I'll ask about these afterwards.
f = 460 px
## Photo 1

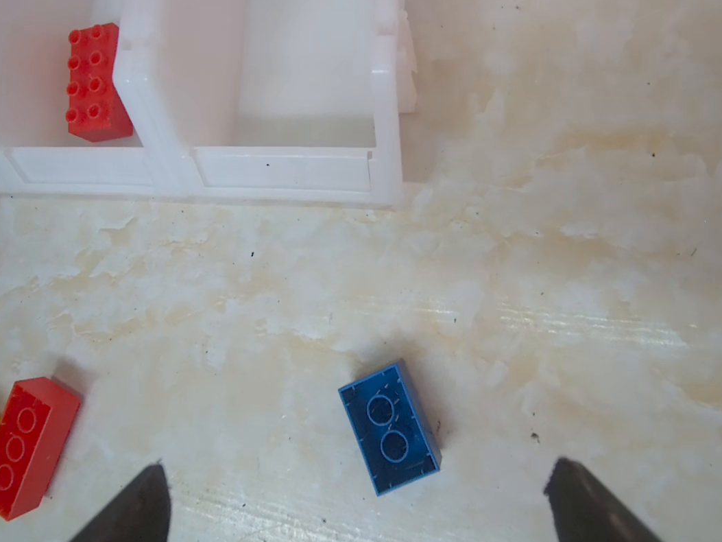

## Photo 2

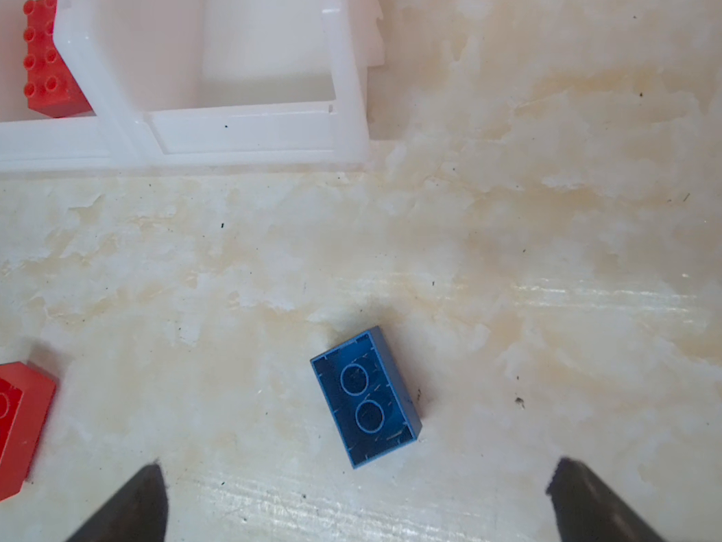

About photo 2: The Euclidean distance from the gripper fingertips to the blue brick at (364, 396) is 11.9 cm.
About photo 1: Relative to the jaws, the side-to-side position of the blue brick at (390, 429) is 1.7 cm to the right.
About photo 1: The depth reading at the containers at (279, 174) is 23.0 cm.
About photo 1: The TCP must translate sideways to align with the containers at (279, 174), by 3.6 cm to the left.
